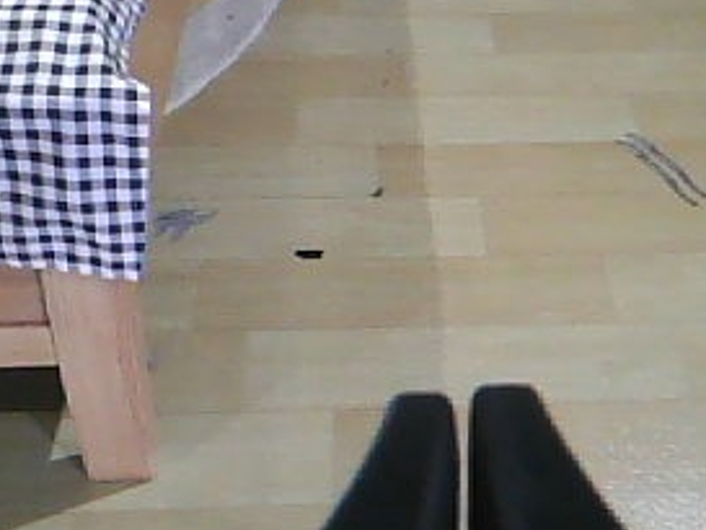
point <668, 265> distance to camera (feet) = 5.1
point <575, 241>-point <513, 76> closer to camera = point <575, 241>
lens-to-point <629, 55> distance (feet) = 6.5
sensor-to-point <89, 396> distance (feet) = 4.0
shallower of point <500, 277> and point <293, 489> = point <293, 489>
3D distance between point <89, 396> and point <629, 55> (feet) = 3.6
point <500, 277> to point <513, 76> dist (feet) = 1.6
